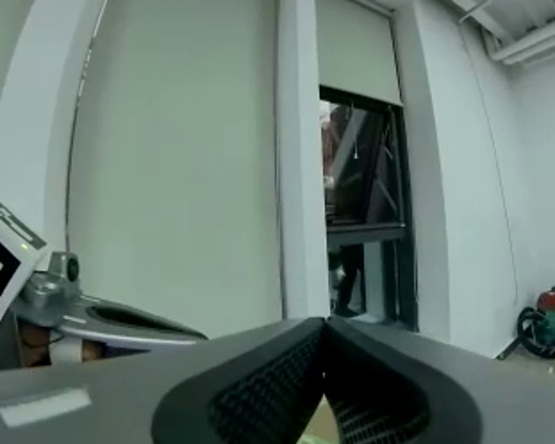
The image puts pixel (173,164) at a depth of 1001 millimetres.
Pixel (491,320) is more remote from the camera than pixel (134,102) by 491 millimetres.
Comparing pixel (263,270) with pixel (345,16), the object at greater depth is pixel (345,16).
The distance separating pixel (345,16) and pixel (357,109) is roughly 603 millimetres.
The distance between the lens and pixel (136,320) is 211 millimetres.
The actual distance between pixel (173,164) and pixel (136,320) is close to 887 millimetres.
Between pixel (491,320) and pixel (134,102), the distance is 2353 millimetres.
